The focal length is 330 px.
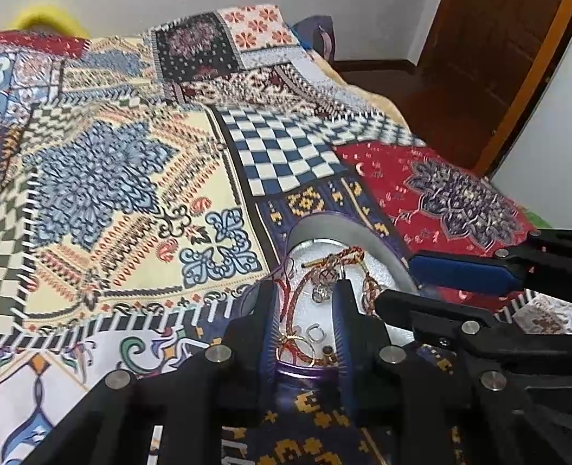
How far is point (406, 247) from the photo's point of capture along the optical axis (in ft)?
0.75

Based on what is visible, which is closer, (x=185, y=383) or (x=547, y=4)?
(x=185, y=383)

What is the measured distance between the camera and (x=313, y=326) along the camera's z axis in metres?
0.17

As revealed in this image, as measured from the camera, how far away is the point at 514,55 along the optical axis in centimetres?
120.5

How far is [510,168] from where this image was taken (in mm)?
1014

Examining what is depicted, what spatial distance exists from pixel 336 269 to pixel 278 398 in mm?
81

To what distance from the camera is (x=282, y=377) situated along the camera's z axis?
171 millimetres

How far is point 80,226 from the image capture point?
0.20 m

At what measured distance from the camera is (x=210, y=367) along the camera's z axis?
7.8cm

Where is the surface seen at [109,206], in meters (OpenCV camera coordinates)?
(-0.125, -0.016, 0.211)

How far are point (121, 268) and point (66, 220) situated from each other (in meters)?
0.07

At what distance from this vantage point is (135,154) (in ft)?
0.78

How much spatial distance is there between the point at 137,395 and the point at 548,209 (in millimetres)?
1271

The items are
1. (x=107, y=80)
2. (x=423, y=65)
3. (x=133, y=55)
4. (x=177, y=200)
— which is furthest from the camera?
(x=423, y=65)

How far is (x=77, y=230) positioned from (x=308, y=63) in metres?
0.50

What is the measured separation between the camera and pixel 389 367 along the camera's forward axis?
7.6 cm

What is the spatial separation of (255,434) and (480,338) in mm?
118

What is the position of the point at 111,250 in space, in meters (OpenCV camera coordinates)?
(-0.110, 0.013, 0.191)

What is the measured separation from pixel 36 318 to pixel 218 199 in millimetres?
152

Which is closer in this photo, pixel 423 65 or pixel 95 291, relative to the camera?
pixel 95 291

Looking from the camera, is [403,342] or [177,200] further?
[177,200]

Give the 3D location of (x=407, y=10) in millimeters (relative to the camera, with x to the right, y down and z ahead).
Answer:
(705, -1299, 1548)

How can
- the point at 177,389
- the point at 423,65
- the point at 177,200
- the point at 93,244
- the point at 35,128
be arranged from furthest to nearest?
the point at 423,65, the point at 35,128, the point at 177,200, the point at 93,244, the point at 177,389
